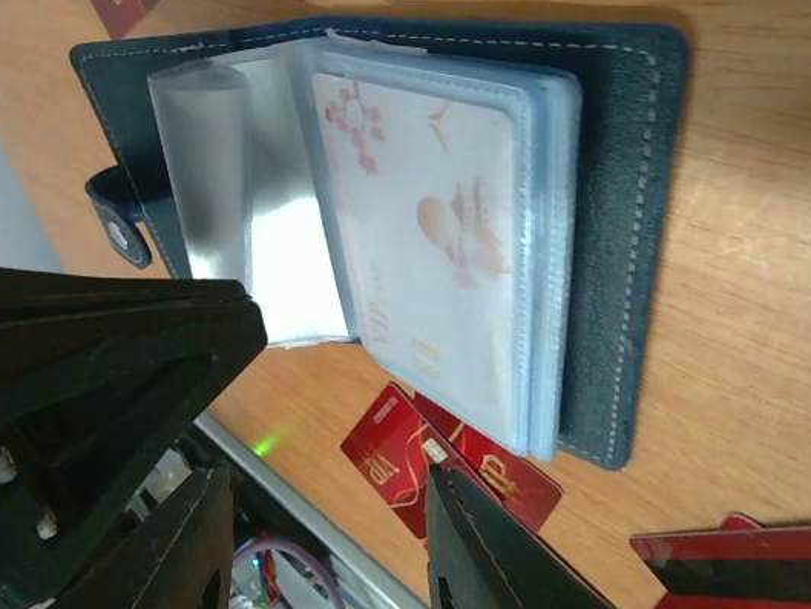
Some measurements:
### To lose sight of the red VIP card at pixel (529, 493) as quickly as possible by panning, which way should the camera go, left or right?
Left

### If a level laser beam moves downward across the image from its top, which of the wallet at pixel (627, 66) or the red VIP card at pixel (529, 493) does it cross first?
The wallet

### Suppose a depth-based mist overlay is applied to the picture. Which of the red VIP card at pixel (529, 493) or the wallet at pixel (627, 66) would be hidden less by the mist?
The wallet

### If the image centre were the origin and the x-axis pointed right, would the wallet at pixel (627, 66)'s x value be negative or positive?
Positive

